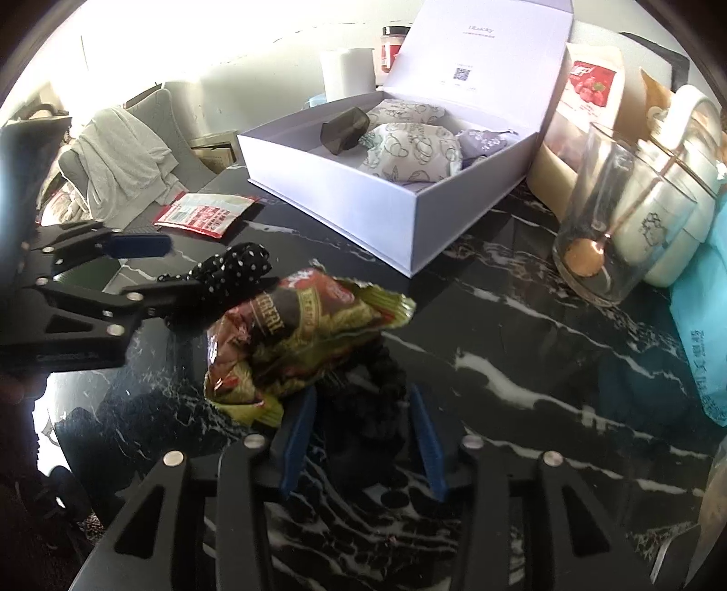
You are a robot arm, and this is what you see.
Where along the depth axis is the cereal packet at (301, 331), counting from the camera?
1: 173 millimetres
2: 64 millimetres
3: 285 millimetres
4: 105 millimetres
4
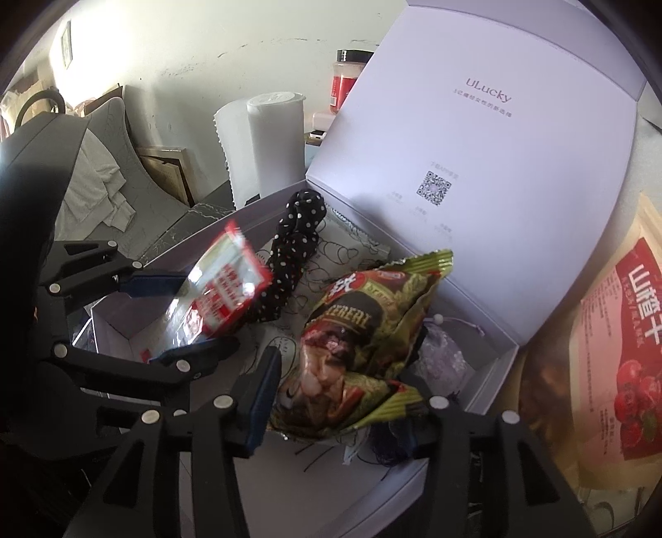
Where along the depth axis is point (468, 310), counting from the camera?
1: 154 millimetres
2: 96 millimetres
1
